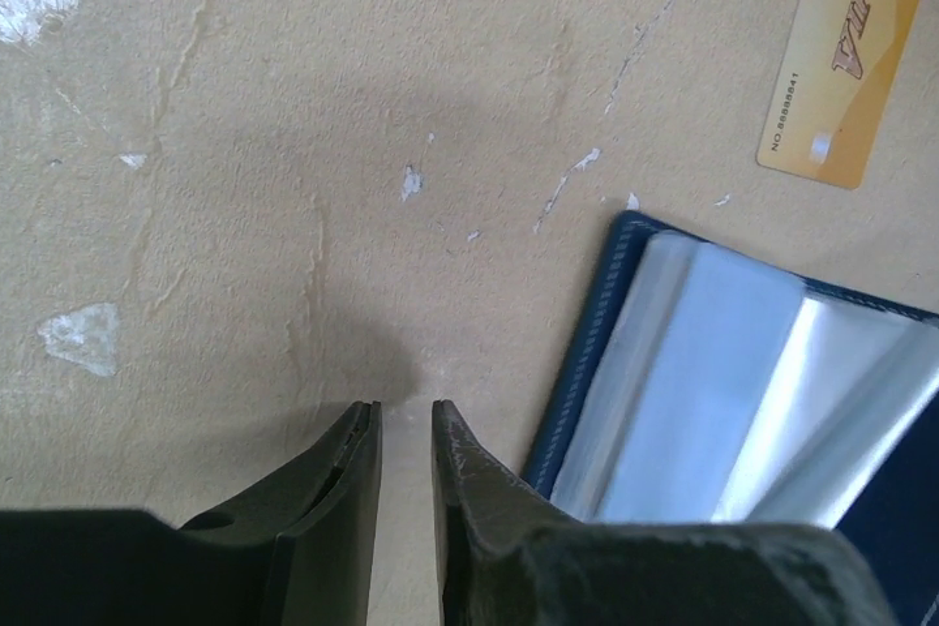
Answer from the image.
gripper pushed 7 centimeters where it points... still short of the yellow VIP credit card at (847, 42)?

yes

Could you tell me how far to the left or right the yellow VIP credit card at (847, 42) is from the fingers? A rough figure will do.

Something like 15 centimeters to the right.

